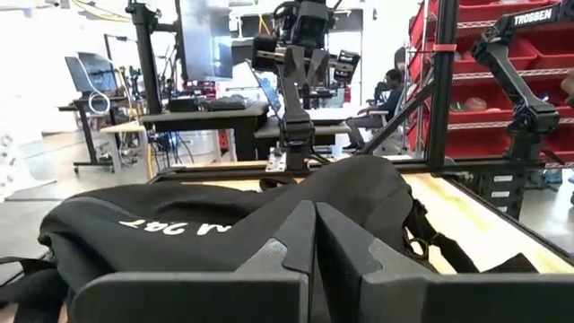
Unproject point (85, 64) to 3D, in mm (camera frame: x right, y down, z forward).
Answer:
(-2544, -1249, 3586)

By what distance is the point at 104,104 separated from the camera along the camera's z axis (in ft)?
12.079

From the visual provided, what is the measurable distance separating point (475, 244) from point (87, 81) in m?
4.399

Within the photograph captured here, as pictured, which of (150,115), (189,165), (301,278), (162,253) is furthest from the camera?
(150,115)

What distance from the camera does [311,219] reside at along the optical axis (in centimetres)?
8.7

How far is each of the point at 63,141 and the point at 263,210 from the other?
470.7 centimetres

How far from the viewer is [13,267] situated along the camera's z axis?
1.280ft

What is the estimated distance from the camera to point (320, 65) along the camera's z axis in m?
0.494

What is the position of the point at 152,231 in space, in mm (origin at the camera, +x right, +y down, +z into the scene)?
(-153, 75, 324)

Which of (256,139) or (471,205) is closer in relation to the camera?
(471,205)

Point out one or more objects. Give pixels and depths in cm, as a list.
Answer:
- black bag (180, 225): 34.9 cm

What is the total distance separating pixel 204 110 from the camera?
1146 mm

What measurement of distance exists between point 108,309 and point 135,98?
13.683 feet

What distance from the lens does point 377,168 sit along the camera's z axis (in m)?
0.334

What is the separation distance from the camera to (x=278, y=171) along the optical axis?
29.86 inches

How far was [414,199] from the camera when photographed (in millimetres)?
361

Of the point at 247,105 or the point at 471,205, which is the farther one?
the point at 247,105

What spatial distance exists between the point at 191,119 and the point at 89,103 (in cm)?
335.3
